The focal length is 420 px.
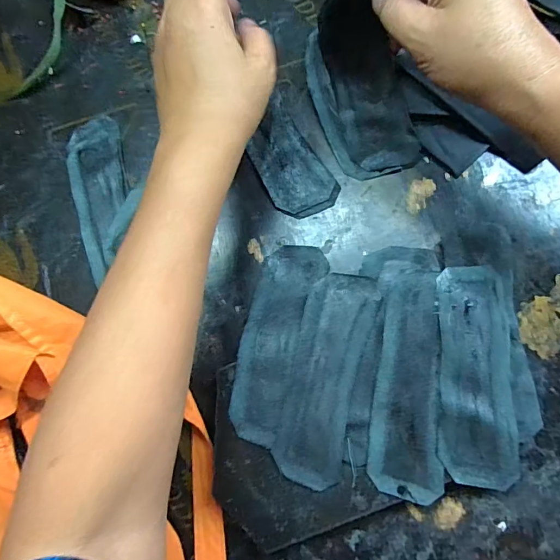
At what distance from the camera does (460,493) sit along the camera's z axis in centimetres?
29.4

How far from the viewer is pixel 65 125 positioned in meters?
0.393

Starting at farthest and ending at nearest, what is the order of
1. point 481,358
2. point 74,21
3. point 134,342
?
1. point 74,21
2. point 481,358
3. point 134,342

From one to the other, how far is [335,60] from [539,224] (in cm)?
19.6

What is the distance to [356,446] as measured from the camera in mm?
286

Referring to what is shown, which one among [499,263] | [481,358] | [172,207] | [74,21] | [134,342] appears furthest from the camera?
[74,21]

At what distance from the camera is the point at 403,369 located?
286 mm

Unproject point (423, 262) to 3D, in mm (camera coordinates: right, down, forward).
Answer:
(103, -12, 303)

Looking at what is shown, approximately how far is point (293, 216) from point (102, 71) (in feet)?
0.763

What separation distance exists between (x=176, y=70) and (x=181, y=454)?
0.274 meters

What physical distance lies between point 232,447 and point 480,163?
0.287 meters

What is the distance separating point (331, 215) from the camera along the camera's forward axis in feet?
1.128

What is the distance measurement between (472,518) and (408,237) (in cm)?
20.6

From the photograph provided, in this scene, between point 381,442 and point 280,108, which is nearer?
point 381,442

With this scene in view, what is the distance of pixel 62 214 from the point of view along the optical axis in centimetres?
37.8

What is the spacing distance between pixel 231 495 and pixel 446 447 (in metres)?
0.153

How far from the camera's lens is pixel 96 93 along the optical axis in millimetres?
394

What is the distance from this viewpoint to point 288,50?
37.6cm

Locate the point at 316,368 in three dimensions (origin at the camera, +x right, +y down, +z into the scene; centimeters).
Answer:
(2.6, 6.4, 29.9)

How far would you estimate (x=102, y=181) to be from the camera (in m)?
0.374

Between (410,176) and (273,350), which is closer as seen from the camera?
(273,350)

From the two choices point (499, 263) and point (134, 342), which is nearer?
point (134, 342)

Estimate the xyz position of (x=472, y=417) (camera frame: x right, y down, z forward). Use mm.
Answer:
(128, 92, 276)
